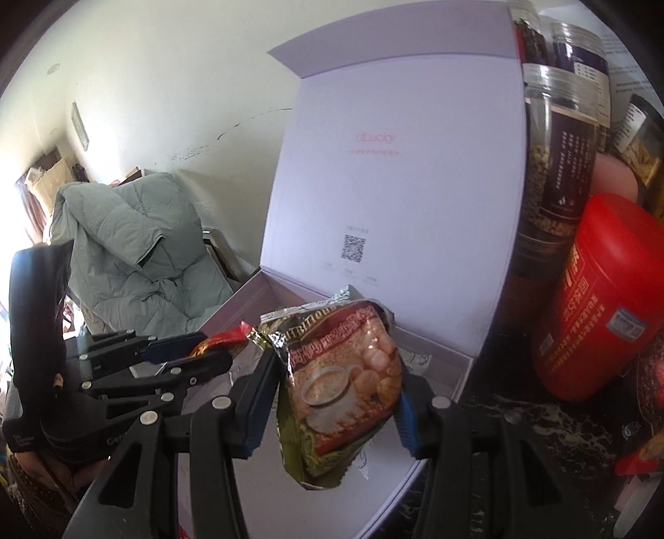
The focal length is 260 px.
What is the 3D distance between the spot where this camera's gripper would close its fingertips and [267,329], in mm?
38

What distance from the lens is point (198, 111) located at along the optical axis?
42.0 centimetres

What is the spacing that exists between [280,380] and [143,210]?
2.531 feet

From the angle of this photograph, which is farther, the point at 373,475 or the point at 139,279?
the point at 139,279

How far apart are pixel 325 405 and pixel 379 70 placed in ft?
0.81

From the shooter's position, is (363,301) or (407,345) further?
(407,345)

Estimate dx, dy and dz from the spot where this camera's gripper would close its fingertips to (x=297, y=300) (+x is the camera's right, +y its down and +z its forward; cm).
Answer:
(-3.4, -2.3, 12.9)

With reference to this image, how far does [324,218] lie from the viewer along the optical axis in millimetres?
208

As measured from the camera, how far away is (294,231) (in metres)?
0.23

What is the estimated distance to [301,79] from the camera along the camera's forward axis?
213mm

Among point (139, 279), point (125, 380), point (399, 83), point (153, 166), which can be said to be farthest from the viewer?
point (153, 166)

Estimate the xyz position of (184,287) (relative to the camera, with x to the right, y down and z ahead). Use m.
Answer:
(-0.456, 0.001, 0.709)

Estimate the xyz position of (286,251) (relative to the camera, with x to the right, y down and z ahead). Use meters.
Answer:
(-0.041, -0.034, 0.241)

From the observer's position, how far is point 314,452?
0.08 m

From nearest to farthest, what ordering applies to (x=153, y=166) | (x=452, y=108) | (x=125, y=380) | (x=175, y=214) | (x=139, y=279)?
(x=125, y=380), (x=452, y=108), (x=139, y=279), (x=175, y=214), (x=153, y=166)

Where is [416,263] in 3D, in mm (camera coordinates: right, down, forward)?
(58, -16, 164)

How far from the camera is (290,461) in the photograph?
8.2 cm

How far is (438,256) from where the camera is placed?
0.15 m

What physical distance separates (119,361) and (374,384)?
181mm

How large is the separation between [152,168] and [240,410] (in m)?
1.00

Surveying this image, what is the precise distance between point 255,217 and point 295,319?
555mm

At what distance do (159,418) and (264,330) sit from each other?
0.06m

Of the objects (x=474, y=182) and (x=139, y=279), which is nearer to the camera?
(x=474, y=182)

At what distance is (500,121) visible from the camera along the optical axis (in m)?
0.11

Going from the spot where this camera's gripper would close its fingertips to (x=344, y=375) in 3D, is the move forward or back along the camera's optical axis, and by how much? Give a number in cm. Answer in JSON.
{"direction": "back", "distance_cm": 4.0}

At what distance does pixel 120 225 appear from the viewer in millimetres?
499

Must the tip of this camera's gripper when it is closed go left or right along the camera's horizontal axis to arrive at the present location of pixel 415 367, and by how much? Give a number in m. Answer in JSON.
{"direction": "right", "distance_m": 0.061}
